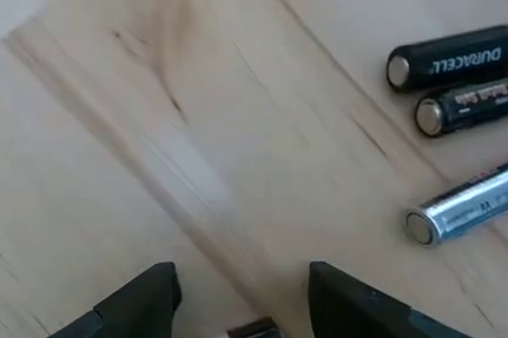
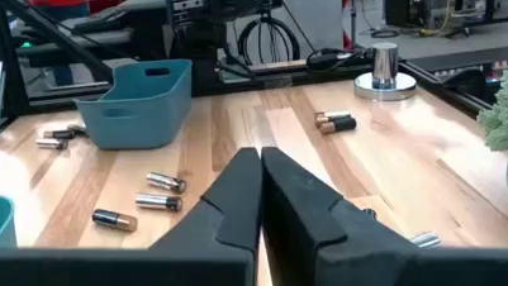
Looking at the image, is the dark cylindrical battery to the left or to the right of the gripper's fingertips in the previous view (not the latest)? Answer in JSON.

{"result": "right"}

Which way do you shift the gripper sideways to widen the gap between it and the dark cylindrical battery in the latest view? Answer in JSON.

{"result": "right"}

